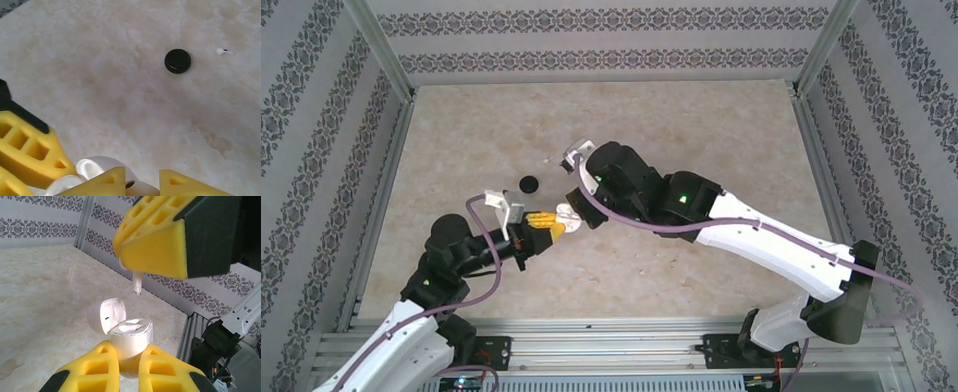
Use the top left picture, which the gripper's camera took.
grip width for the black round puck at [177, 60]	4.8 centimetres
